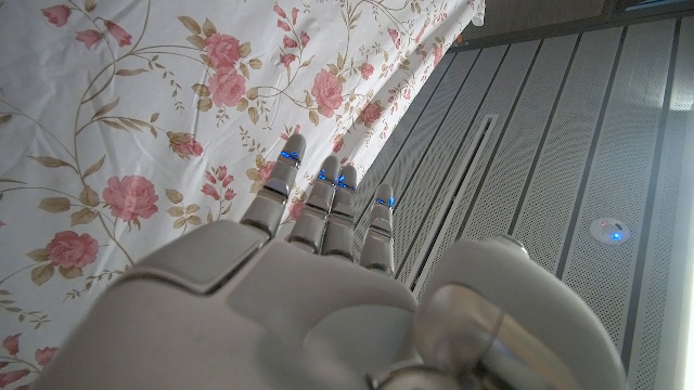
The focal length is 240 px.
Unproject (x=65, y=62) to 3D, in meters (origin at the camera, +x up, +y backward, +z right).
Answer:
(0.148, -0.274, -0.324)

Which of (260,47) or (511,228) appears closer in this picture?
(260,47)

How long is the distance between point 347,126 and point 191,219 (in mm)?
388

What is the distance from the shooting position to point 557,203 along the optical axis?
108.2cm

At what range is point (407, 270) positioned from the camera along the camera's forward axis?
4.003ft

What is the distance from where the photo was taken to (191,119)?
1.210ft

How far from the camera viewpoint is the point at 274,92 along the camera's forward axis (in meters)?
0.45

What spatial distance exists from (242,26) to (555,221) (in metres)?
1.29

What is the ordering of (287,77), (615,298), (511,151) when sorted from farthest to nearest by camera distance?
(511,151) > (615,298) > (287,77)

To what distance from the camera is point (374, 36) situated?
572 millimetres

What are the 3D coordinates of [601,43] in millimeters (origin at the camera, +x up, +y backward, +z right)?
(894, -1460, 1513)

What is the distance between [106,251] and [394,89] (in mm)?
679

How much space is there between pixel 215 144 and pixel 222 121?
0.121 feet

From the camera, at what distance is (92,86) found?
0.957 ft

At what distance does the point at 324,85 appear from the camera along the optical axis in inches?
20.09

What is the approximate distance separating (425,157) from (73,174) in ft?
5.10

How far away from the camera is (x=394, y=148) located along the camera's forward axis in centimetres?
177.3

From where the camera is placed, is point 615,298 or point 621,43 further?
point 621,43

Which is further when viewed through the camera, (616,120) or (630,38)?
(630,38)

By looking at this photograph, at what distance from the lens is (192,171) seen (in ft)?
1.27

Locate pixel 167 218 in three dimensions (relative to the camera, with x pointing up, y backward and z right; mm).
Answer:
(-21, -378, -289)

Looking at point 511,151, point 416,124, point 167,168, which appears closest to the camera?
point 167,168

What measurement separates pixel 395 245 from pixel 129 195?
1.16 meters
